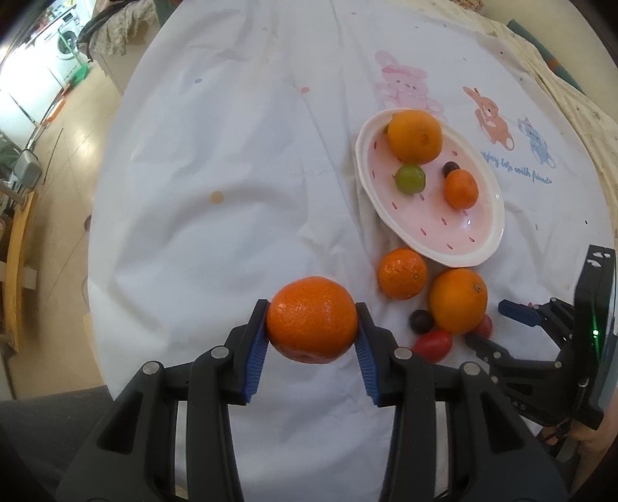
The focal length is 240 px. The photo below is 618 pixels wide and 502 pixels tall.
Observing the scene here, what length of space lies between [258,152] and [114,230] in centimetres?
15.4

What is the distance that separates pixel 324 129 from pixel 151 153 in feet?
0.580

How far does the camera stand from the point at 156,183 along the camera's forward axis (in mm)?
172

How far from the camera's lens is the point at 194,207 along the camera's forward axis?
0.174 m

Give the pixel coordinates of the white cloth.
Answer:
(216,155)

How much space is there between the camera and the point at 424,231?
22.0 cm

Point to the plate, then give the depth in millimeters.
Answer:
[491, 232], 211 millimeters

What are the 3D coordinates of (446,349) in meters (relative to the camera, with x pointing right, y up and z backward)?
(0.117, -0.087, -0.167)

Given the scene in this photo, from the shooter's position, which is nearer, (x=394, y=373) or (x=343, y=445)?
(x=394, y=373)

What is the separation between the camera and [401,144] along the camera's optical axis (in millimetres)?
212

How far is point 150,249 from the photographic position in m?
0.164

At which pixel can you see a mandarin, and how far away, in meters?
[311, 325], 0.090 meters

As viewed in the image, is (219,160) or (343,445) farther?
(219,160)

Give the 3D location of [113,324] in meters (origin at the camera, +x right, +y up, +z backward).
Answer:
(-0.170, -0.066, -0.144)

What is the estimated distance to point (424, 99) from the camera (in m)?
0.270

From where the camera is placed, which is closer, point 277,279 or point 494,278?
point 277,279

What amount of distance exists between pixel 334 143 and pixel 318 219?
3.43 inches

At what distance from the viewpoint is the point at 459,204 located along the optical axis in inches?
8.56

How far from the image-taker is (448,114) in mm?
268

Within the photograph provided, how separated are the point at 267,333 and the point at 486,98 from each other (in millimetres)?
519
